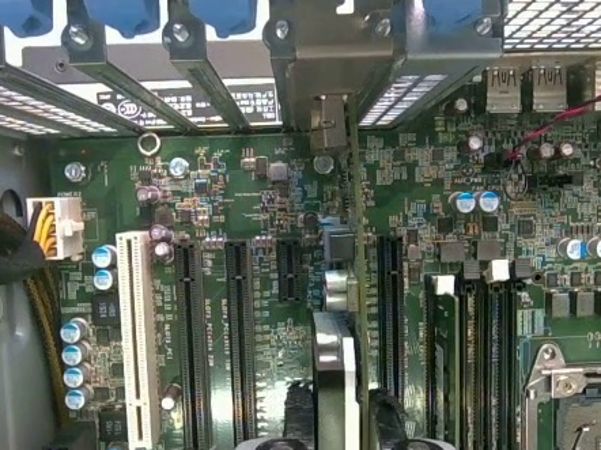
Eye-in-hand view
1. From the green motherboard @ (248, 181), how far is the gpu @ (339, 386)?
0.100 m
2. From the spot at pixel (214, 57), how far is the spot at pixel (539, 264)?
0.167 m
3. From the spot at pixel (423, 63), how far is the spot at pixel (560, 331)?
0.158 m
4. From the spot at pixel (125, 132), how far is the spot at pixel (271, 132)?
0.056 m
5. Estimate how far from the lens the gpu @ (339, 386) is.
0.147 m
